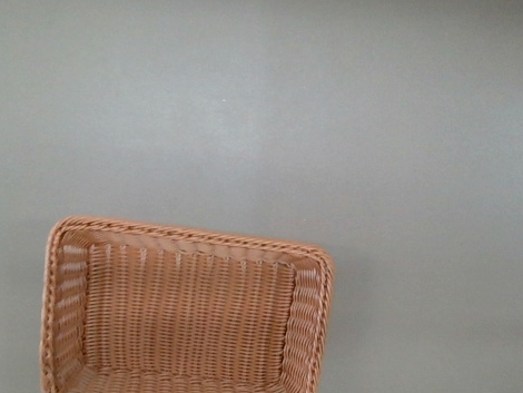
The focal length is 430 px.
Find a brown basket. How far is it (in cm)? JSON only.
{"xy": [190, 325], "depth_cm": 58.2}
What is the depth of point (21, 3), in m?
0.516
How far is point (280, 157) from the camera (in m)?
0.556
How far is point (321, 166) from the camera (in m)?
0.559
